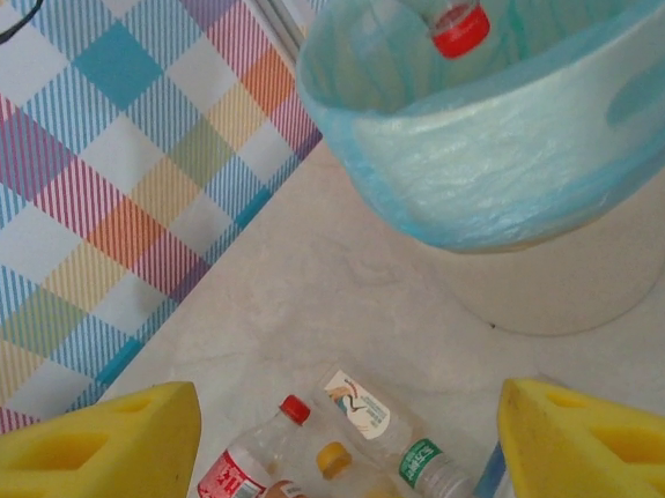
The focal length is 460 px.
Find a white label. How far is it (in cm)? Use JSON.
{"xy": [357, 403], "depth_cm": 41.9}
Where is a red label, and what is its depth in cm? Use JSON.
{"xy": [226, 485], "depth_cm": 43.1}
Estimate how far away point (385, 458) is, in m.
0.392
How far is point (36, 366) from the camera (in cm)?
67.8
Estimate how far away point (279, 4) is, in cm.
72.8
